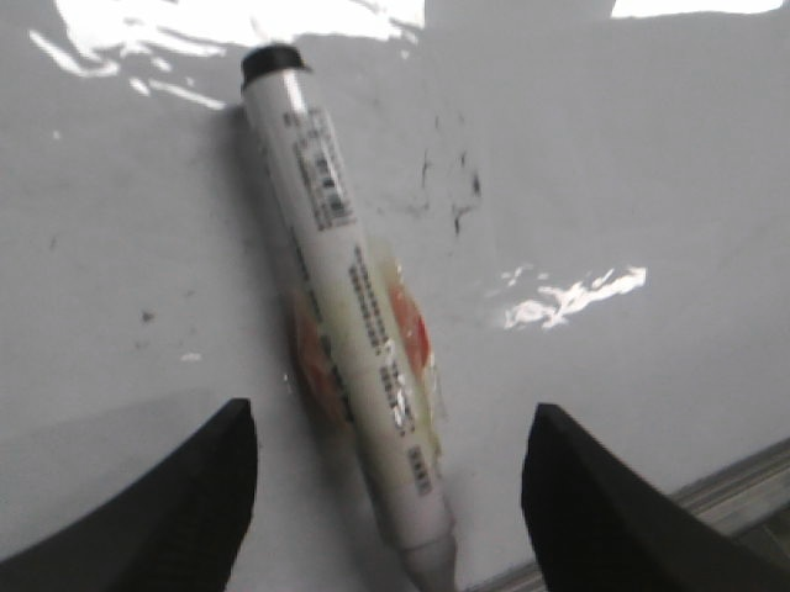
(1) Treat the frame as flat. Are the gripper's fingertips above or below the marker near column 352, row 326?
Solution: below
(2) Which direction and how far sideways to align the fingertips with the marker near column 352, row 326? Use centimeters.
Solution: 0.8 centimetres to the left
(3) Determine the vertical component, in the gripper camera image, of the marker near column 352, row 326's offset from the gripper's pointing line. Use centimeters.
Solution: 1.8 centimetres up
